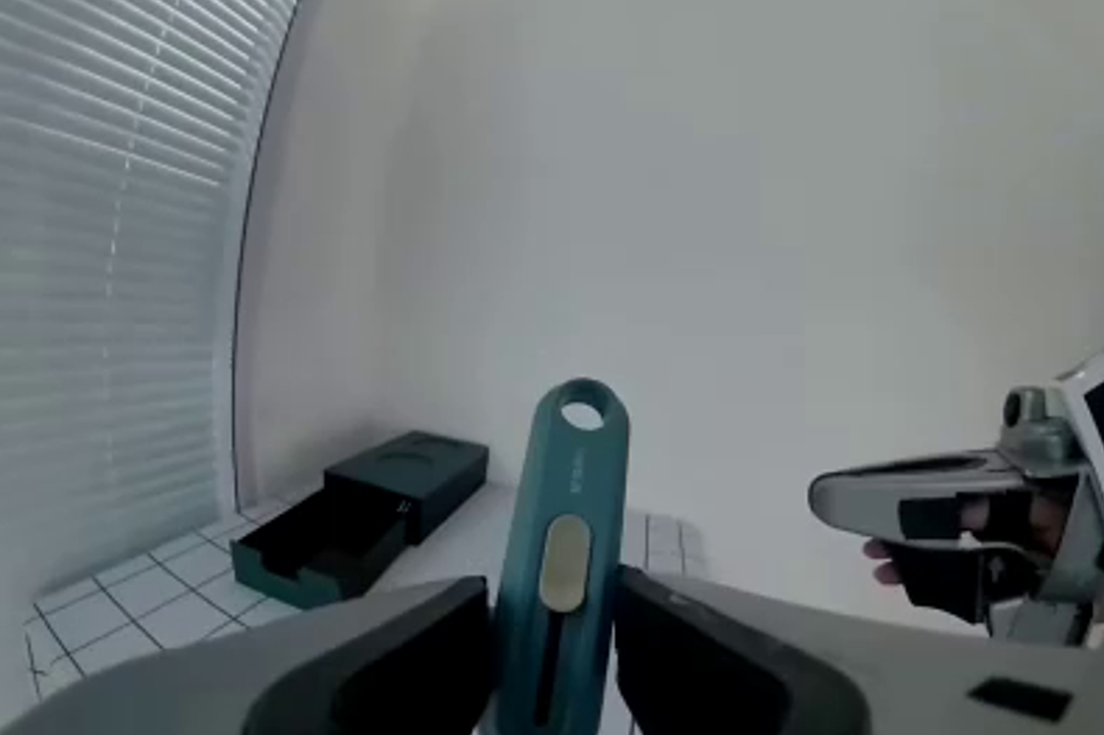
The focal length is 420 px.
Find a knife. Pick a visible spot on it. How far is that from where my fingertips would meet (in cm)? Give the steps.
Where the fingertips would meet: at (568, 570), depth ≈ 11.0 cm
Knife: at (557, 568), depth ≈ 9.4 cm
Ahead = object depth − fingertip depth = 9.4 − 11.0 = -1.6 cm
Right of the fingertips ≈ -0.4 cm
Down from the fingertips ≈ -0.8 cm
Straight-line distance = √(ahead² + right² + down²) = √((-1.6)² + (-0.4)² + (-0.8)²) = 1.8 cm
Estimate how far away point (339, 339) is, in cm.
63.5
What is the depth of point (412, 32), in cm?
64.6
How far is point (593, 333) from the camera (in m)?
0.650
